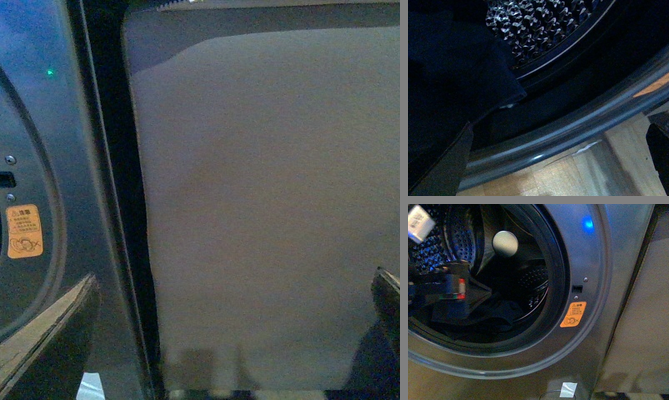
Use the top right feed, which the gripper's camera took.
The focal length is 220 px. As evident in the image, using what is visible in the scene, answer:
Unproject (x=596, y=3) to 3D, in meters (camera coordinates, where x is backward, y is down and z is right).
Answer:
(-0.396, -0.178, 0.108)

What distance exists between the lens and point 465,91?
8.96 inches

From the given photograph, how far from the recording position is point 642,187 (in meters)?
0.593

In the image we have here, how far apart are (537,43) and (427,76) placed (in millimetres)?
259

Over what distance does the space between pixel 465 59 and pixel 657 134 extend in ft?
0.699

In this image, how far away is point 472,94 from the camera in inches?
8.75

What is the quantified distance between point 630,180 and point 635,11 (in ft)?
1.693

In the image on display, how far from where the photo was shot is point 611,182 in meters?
0.581

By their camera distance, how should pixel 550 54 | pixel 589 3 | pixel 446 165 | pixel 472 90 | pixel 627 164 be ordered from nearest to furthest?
pixel 446 165 → pixel 472 90 → pixel 550 54 → pixel 589 3 → pixel 627 164

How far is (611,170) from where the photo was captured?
0.595m

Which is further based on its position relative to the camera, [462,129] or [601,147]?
[601,147]

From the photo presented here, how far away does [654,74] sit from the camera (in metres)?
0.200

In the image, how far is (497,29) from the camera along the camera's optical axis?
489 millimetres

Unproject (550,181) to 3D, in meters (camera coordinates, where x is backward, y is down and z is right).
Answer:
(-0.555, 0.213, 0.030)

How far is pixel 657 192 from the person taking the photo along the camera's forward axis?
1.964 feet

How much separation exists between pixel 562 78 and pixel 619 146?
44.6 cm

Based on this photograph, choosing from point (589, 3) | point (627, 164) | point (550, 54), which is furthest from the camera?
point (627, 164)

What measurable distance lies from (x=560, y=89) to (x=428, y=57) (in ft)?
0.518

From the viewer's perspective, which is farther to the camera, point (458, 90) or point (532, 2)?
point (532, 2)

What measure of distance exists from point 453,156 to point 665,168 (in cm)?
8.4

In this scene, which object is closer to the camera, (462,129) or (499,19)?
(462,129)

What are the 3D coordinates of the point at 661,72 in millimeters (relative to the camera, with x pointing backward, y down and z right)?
(-198, -23, 115)

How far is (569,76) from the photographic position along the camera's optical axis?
27.3cm
